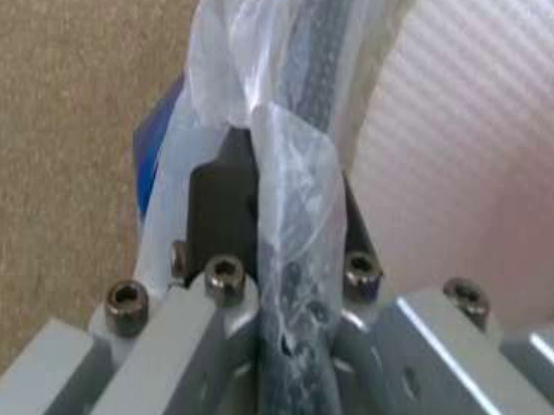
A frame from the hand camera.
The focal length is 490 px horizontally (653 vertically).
(1) Point <279, 106> closer than 6 cm to the lens?
Solution: No
(2) I wonder if point <299, 136> is further away from the camera than point <88, 265>.
Solution: No
(3) For this image, determine the depth of point <444, 393>. Use centimetres. A rough figure will do.
Solution: 8 cm
(4) Estimate the camera's range to point <4, 28>. Use centimetres. A rough figure will do.
Solution: 42 cm
(5) How much distance separates the camera from point <446, 347>, in centimetres? A rough figure will do.
Solution: 8 cm
(6) How far does point <136, 408> lie from the point of view of this shot, in centimetres? A rough figure will do.
Solution: 7 cm
(7) how far apart point <88, 265> and point <299, 136>
Use centimetres. A rough figure will do.
Solution: 35 cm
